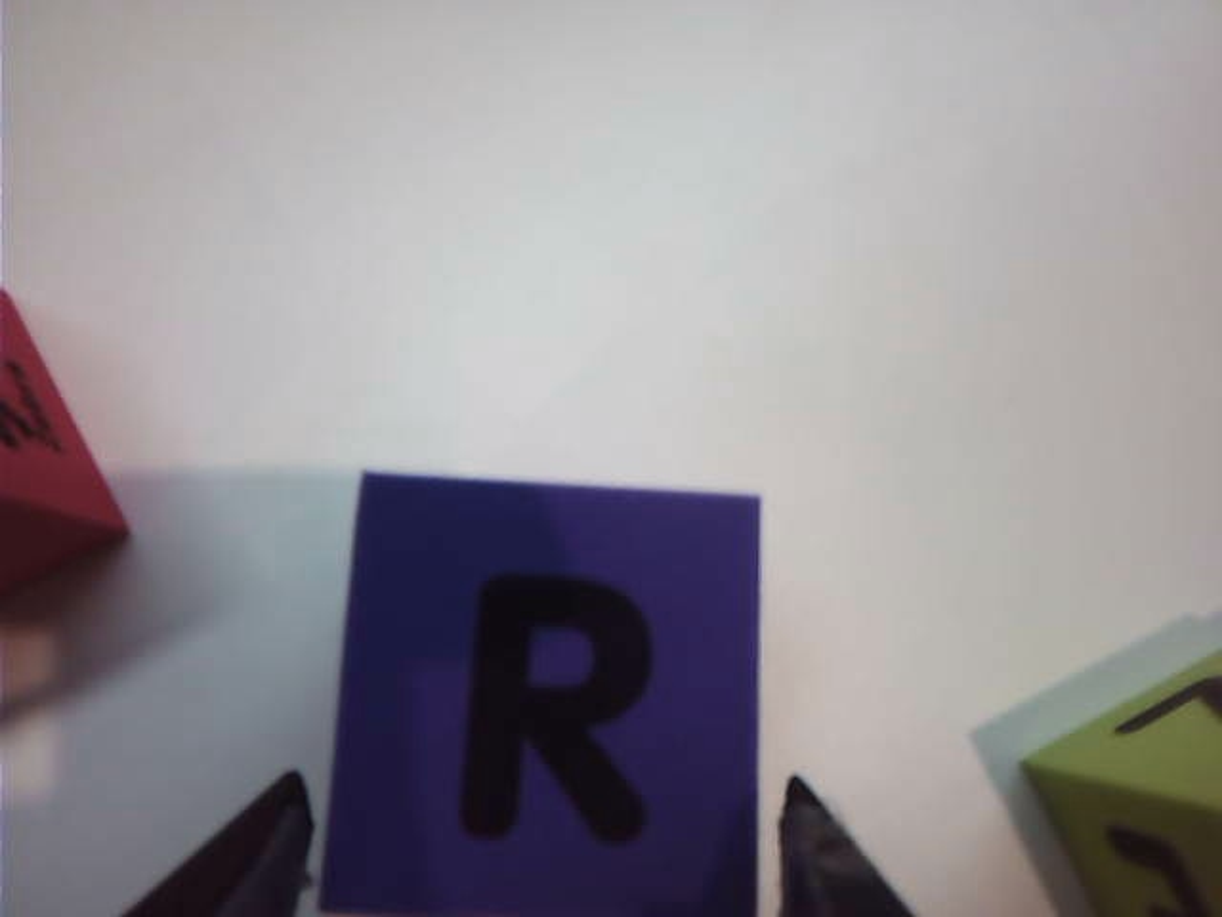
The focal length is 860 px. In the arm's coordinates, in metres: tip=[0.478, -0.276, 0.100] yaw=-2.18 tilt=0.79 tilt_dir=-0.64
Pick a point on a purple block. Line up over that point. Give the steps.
Purple block: pixel (621, 593)
Spot straight below the gripper: (544, 804)
Offset right in the picture ~ 0.008 m
Offset up in the picture ~ 0.024 m
Picture right, in the arm's axes = (cos(yaw), sin(yaw)) = (cos(-2.18), sin(-2.18)) = (-0.572, -0.820)
Picture up, in the arm's axes = (-sin(yaw), cos(yaw)) = (0.820, -0.572)
Move = offset right * picture right + offset up * picture up = 0.008 * (-0.572, -0.820) + 0.024 * (0.820, -0.572) = (0.015, -0.020) m
Target = tip + move = (0.478, -0.276) + (0.015, -0.020) = (0.493, -0.296) m
Length of the move = sqrt(0.015**2 + (-0.020)**2) = 0.025 m
Lined up before moving (within 0.02 m)? 0.025 >= 0.02, so no
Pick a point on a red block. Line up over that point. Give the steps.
Red block: pixel (62, 514)
Spot straight below the gripper: (544, 804)
Offset right in the picture ~ -0.076 m
Offset up in the picture ~ 0.037 m
Picture right, in the arm's axes = (cos(yaw), sin(yaw)) = (cos(-2.18), sin(-2.18)) = (-0.572, -0.820)
Picture up, in the arm's axes = (-sin(yaw), cos(yaw)) = (0.820, -0.572)
Move = offset right * picture right + offset up * picture up = -0.076 * (-0.572, -0.820) + 0.037 * (0.820, -0.572) = (0.074, 0.041) m
Target = tip + move = (0.478, -0.276) + (0.074, 0.041) = (0.552, -0.235) m
Length of the move = sqrt(0.074**2 + 0.041**2) = 0.085 m
Lined up before moving (within 0.02 m)? 0.085 >= 0.02, so no
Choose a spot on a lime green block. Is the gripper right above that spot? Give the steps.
Lime green block: pixel (1131, 784)
Spot straight below the gripper: (544, 804)
Offset right in the picture ~ 0.084 m
Offset up in the picture ~ 0.002 m
Picture right, in the arm's axes = (cos(yaw), sin(yaw)) = (cos(-2.18), sin(-2.18)) = (-0.572, -0.820)
Picture up, in the arm's axes = (-sin(yaw), cos(yaw)) = (0.820, -0.572)
Move = offset right * picture right + offset up * picture up = 0.084 * (-0.572, -0.820) + 0.002 * (0.820, -0.572) = (-0.046, -0.070) m
Target = tip + move = (0.478, -0.276) + (-0.046, -0.070) = (0.432, -0.346) m
Length of the move = sqrt((-0.046)**2 + (-0.070)**2) = 0.084 m
Lined up (within 0.02 m)? 0.084 >= 0.02, so no
